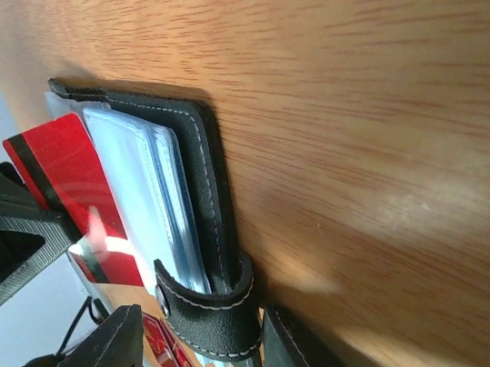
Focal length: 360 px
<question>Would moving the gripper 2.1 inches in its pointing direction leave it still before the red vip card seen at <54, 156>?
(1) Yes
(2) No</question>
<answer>1</answer>
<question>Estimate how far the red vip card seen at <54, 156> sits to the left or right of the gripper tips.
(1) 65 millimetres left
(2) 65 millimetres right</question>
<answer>1</answer>
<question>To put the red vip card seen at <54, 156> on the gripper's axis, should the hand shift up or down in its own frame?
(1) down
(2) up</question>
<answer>2</answer>
